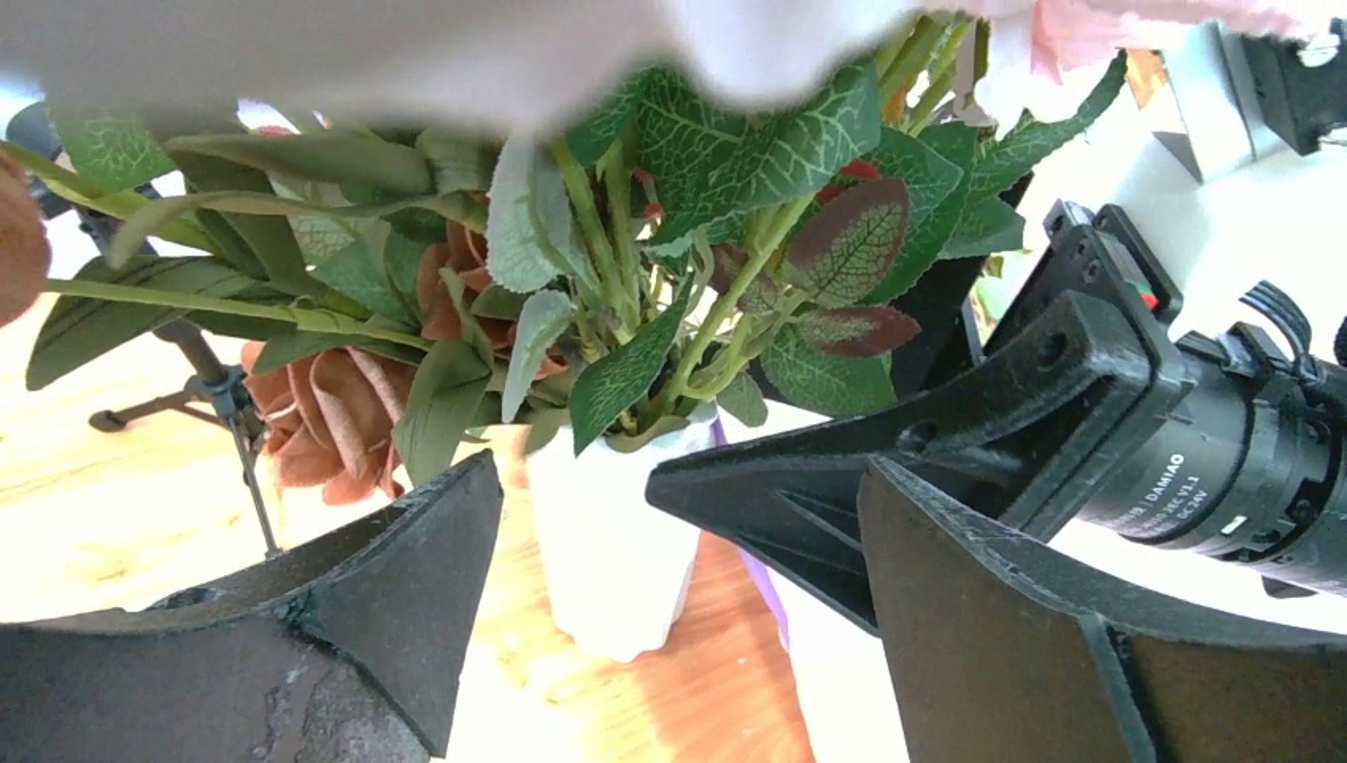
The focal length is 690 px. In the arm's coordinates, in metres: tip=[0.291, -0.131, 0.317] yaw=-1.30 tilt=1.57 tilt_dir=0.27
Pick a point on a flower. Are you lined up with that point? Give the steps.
Flower: at (329, 401)
Going straight down, the gripper lands at: (640, 758)
Offset right in the picture ~ -0.072 m
Offset up in the picture ~ 0.005 m
Picture right, in the arm's axes = (cos(yaw), sin(yaw)) = (cos(-1.30), sin(-1.30)) = (0.267, -0.964)
Picture up, in the arm's axes = (-sin(yaw), cos(yaw)) = (0.964, 0.267)
Move = offset right * picture right + offset up * picture up = -0.072 * (0.267, -0.964) + 0.005 * (0.964, 0.267) = (-0.014, 0.071) m
New position = tip + move = (0.291, -0.131) + (-0.014, 0.071) = (0.277, -0.060) m
Length of the move = sqrt((-0.014)**2 + 0.071**2) = 0.072 m
Lined up (within 0.02 m)? 0.072 >= 0.02, so no
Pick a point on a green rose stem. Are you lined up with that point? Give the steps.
Green rose stem: at (320, 321)
Going straight down, the gripper lands at: (640, 758)
Offset right in the picture ~ -0.066 m
Offset up in the picture ~ 0.004 m
Picture right, in the arm's axes = (cos(yaw), sin(yaw)) = (cos(-1.30), sin(-1.30)) = (0.267, -0.964)
Picture up, in the arm's axes = (-sin(yaw), cos(yaw)) = (0.964, 0.267)
Move = offset right * picture right + offset up * picture up = -0.066 * (0.267, -0.964) + 0.004 * (0.964, 0.267) = (-0.014, 0.065) m
New position = tip + move = (0.291, -0.131) + (-0.014, 0.065) = (0.277, -0.066) m
Length of the move = sqrt((-0.014)**2 + 0.065**2) = 0.066 m
Lined up (within 0.02 m)? 0.066 >= 0.02, so no
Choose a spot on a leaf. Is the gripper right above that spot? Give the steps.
Leaf: at (844, 250)
Going straight down, the gripper lands at: (640, 758)
Offset right in the picture ~ 0.037 m
Offset up in the picture ~ 0.046 m
Picture right, in the arm's axes = (cos(yaw), sin(yaw)) = (cos(-1.30), sin(-1.30)) = (0.267, -0.964)
Picture up, in the arm's axes = (-sin(yaw), cos(yaw)) = (0.964, 0.267)
Move = offset right * picture right + offset up * picture up = 0.037 * (0.267, -0.964) + 0.046 * (0.964, 0.267) = (0.054, -0.023) m
New position = tip + move = (0.291, -0.131) + (0.054, -0.023) = (0.345, -0.154) m
Length of the move = sqrt(0.054**2 + (-0.023)**2) = 0.059 m
Lined up (within 0.02 m)? 0.059 >= 0.02, so no
